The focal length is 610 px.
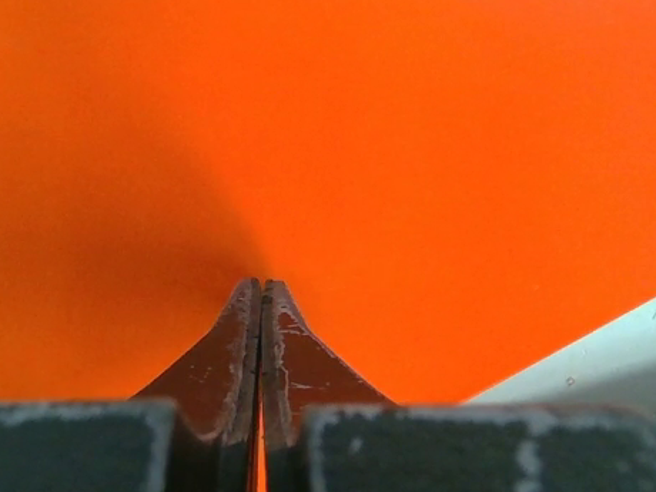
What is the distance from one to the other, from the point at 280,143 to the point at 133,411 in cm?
12.9

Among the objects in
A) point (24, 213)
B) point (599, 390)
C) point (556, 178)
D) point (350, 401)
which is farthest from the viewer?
point (599, 390)

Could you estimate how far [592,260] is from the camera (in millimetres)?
187

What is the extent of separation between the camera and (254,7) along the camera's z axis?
6.01 inches

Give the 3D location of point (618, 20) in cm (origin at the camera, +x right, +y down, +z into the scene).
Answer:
(8.5, -6.7, 18.6)

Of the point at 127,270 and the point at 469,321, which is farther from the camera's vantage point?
the point at 469,321

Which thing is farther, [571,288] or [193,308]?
[571,288]

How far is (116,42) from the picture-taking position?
0.469 ft

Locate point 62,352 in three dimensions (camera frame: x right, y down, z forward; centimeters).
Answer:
(-6.5, 2.6, 14.5)

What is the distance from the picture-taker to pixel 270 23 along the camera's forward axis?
0.506 ft

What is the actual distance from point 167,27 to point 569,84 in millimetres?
115

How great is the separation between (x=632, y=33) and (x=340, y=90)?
93mm

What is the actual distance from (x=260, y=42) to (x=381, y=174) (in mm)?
47

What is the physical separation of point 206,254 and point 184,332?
21mm

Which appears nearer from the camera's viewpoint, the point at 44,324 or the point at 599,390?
the point at 44,324

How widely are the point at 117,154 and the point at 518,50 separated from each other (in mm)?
115

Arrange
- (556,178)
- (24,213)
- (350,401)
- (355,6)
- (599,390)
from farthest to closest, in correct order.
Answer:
(599,390) > (556,178) > (355,6) > (24,213) > (350,401)

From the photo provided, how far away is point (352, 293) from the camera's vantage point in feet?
0.544

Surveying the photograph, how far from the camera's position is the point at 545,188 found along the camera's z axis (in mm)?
182

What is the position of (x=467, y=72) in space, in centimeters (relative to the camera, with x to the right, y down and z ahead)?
(3.8, -4.8, 17.3)

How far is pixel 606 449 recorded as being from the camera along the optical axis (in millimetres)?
34

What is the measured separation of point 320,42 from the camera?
15.9 cm

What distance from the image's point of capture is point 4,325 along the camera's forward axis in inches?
5.50
